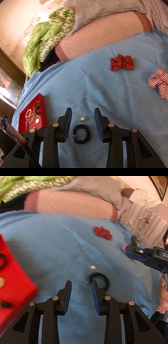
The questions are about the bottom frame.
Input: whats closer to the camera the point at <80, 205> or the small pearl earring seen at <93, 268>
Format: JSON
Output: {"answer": "small pearl earring seen at <93, 268>"}
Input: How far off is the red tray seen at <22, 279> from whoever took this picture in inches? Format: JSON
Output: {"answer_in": 4.2}
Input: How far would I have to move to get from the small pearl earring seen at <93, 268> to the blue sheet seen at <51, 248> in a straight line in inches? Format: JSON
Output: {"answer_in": 5.2}
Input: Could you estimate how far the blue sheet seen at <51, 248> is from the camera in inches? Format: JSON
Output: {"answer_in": 8.5}
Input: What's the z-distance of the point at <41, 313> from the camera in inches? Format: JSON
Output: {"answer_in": 2.4}
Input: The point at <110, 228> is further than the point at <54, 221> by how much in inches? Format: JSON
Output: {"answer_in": 7.1}
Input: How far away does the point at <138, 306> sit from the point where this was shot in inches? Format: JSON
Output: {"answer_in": 6.8}
